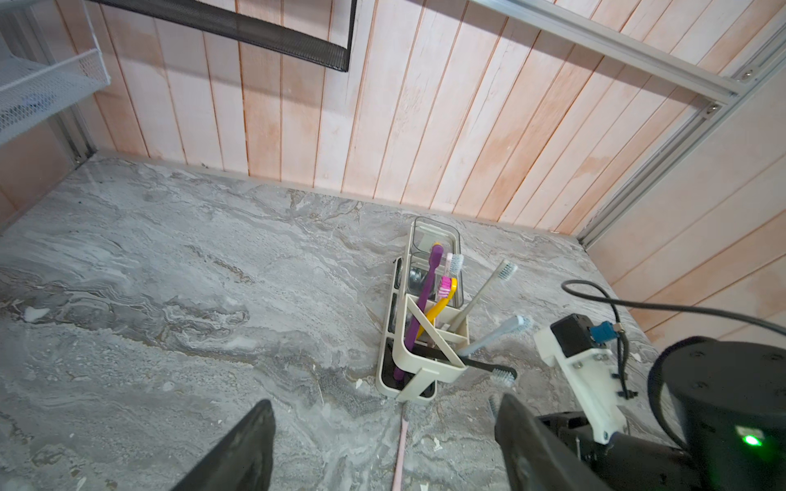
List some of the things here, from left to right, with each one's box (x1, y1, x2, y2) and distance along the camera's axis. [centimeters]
- white toothbrush holder: [376, 254, 469, 405], 35.9 cm
- purple toothbrush: [394, 243, 444, 381], 30.5 cm
- yellow toothbrush: [417, 277, 457, 338], 25.1 cm

